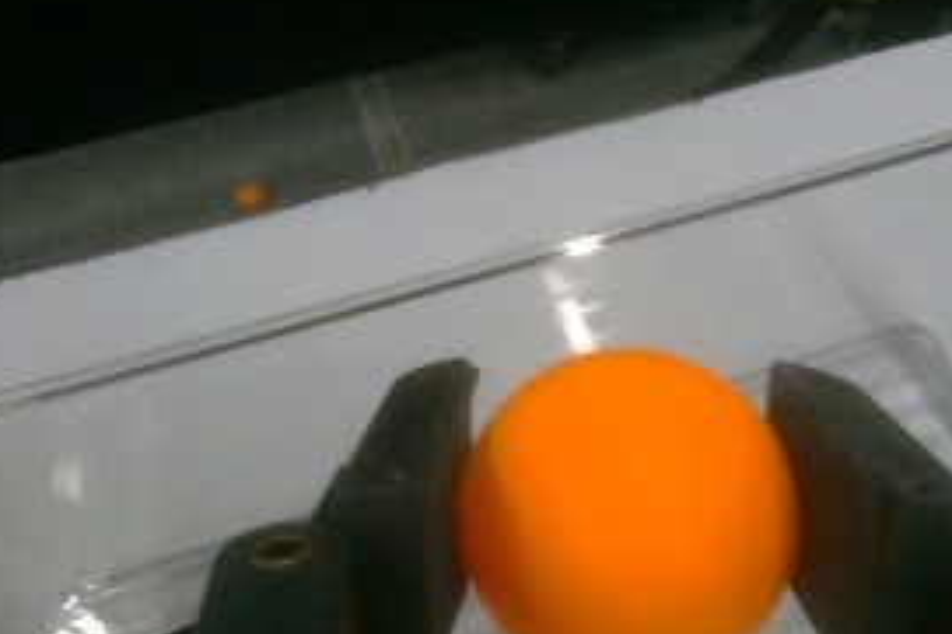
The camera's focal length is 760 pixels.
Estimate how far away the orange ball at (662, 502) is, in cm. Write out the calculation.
Real span ≈ 3.6 cm
Edges: (479, 594), (777, 445)
Span in the image = √((777 − 479)² + (594 − 445)²) = 333 px
Distance = focal length × real span ÷ span in the image = 760 × 3.6 ÷ 333 = 8.2 cm
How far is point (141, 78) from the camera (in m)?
1.09
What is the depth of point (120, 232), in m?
1.13
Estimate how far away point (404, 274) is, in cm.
24.6
